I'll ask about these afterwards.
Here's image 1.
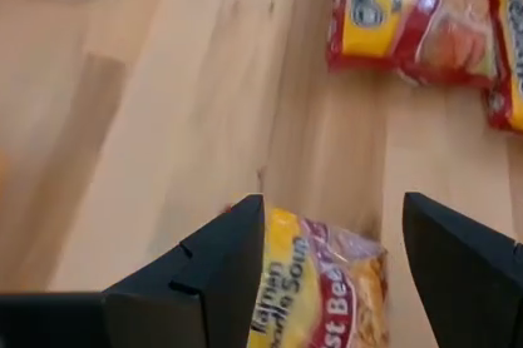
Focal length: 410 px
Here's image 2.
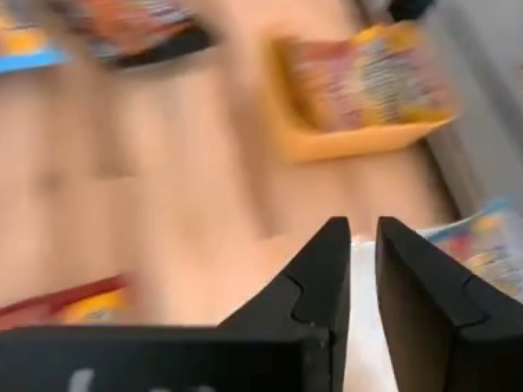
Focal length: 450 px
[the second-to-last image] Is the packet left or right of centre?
right
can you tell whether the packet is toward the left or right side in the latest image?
left
